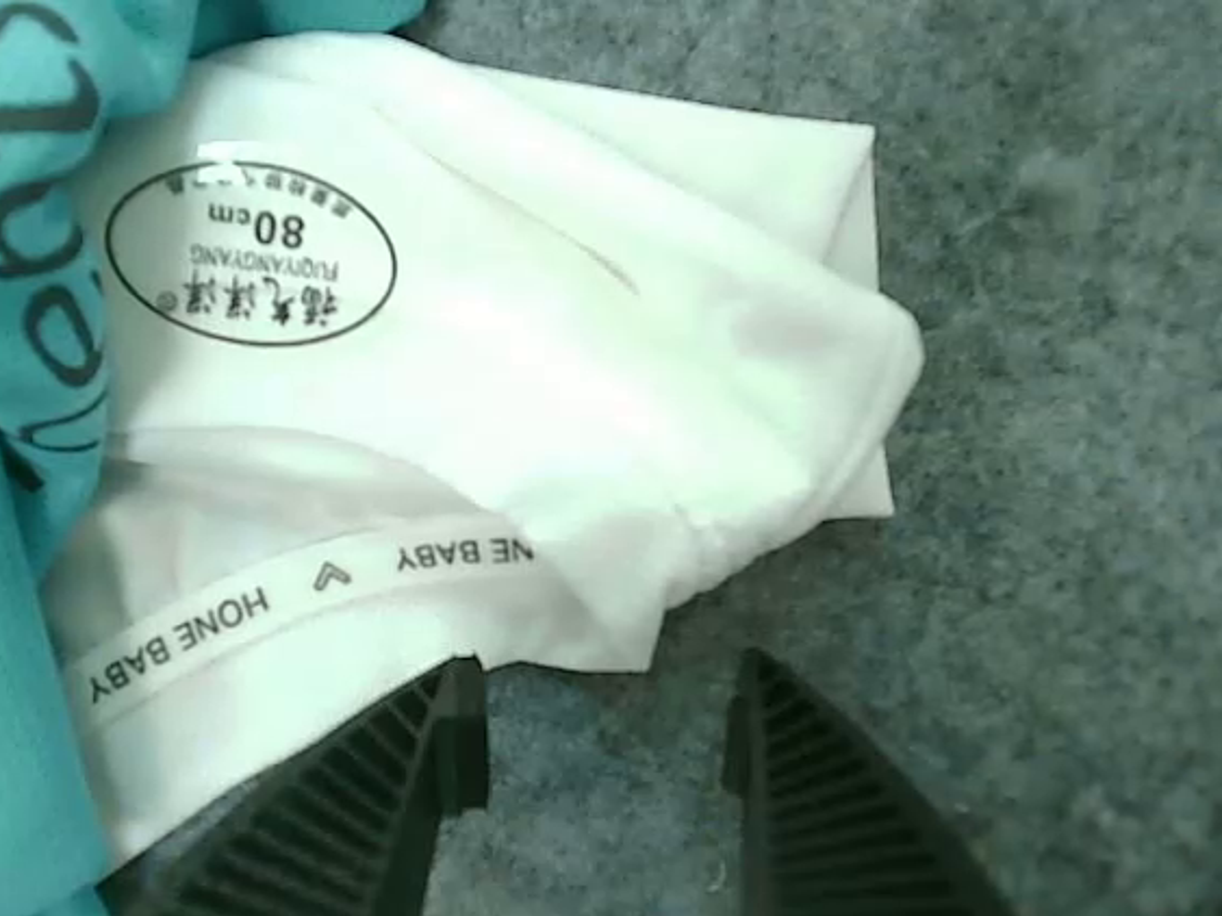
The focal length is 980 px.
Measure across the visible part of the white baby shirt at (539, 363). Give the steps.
Actual span: about 10.9 cm
Edge pixels: (105, 474), (875, 279)
Span in pixels = sqrt((875 - 105)^2 + (474 - 279)^2) = 794 px
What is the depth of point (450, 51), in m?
0.14
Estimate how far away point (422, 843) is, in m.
0.11
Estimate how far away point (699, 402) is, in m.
0.12
